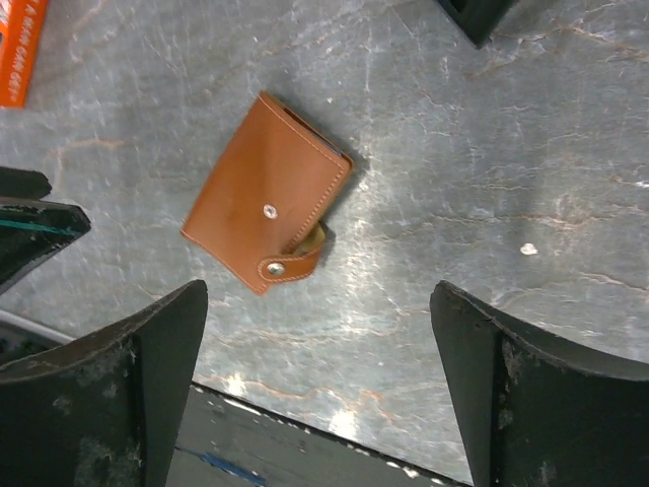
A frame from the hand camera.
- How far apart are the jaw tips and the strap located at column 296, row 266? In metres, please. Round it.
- 0.08 metres
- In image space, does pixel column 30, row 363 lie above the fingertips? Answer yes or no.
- no
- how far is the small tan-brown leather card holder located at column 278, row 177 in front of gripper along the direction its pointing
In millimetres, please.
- 97 millimetres
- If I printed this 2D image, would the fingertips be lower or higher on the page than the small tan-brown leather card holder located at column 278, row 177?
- lower
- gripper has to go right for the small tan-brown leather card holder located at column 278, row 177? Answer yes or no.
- no
